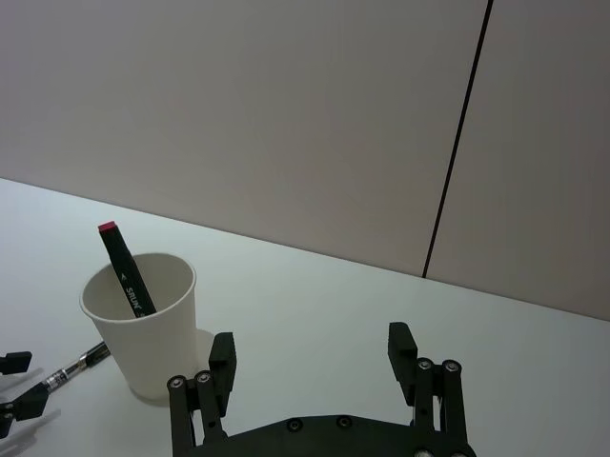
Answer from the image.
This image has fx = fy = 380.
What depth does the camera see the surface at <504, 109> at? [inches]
14.2 in.
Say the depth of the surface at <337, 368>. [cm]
37.9 cm.
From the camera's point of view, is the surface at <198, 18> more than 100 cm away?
No.
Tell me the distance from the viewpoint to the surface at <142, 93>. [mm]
506 mm.
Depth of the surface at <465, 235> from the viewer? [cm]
44.2 cm.
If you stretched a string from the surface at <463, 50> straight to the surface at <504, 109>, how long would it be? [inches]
2.7 in.
